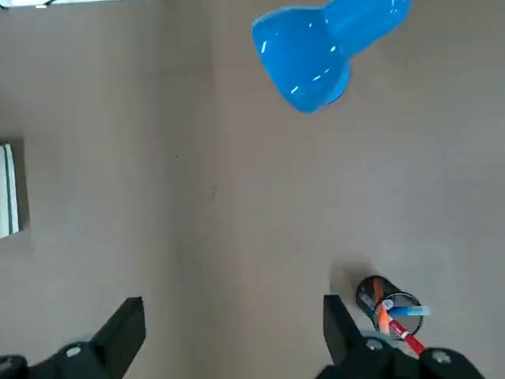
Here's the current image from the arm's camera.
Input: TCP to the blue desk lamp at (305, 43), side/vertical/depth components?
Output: 5.6 cm to the right, 17.4 cm up, 14.4 cm forward
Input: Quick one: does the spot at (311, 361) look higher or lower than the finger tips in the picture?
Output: lower
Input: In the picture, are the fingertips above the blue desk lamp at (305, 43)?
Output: no
